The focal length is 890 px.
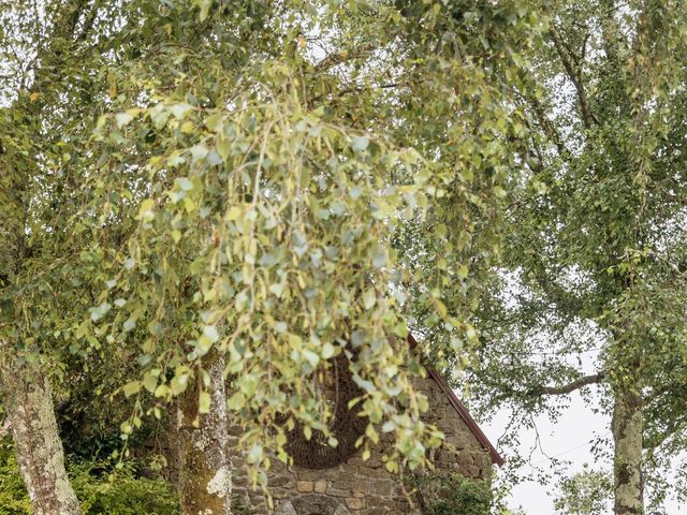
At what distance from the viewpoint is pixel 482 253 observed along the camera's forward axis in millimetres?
6379

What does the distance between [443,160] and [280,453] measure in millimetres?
2769

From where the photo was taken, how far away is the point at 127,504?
10258 millimetres

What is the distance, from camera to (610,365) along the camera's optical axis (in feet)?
36.3

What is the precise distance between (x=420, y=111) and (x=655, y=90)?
215 centimetres

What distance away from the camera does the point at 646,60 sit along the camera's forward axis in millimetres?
7039

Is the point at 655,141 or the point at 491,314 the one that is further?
the point at 491,314

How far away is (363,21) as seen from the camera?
332 inches

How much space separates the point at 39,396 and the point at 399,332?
4.79m

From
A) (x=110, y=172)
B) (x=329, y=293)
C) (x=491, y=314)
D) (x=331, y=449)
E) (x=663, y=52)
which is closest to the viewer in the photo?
(x=329, y=293)

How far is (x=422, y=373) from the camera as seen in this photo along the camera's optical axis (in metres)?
3.94

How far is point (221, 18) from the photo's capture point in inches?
237

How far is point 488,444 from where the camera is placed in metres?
13.1

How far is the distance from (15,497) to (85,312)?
164 inches

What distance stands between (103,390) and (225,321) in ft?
14.7

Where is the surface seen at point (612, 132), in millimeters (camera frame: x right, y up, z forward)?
(3594, 1672, 11859)

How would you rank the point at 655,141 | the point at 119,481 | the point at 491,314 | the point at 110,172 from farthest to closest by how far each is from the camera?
the point at 491,314, the point at 119,481, the point at 655,141, the point at 110,172

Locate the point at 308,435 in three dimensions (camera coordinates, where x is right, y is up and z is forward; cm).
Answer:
(-15, -75, 375)

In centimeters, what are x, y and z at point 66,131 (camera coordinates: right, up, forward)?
(-209, 95, 667)

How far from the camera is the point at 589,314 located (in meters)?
12.9

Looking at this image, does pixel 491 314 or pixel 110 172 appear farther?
pixel 491 314

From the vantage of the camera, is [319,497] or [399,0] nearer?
[399,0]

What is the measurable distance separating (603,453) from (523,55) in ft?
31.8
